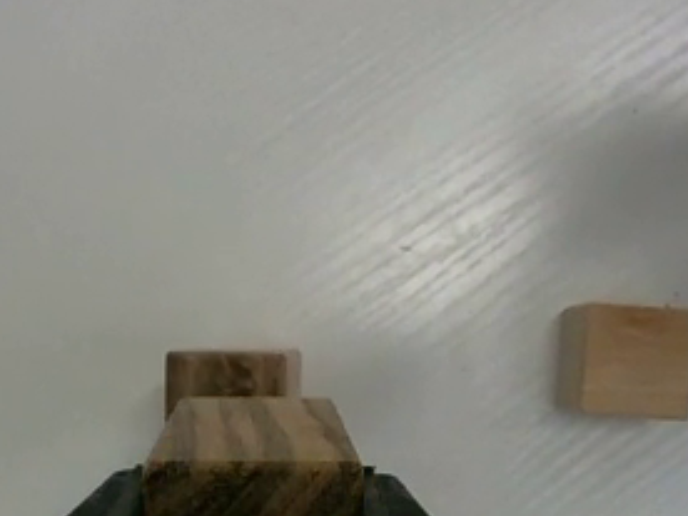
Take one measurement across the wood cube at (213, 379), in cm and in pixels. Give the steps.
Real span ≈ 3.3 cm
Edges: (165, 384), (299, 373)
Span in the image = √((299 - 165)² + (384 - 373)²) = 134 px
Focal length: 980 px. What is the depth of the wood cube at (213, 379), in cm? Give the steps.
Distance = focal length × real span / span in the image = 980 × 3.3 / 134 = 24.1 cm
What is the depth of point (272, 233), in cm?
29.3
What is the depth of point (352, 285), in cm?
29.2
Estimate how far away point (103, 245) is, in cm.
29.6
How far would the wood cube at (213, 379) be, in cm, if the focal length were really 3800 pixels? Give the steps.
Distance = focal length × real span / span in the image = 3800 × 3.3 / 134 = 93.6 cm
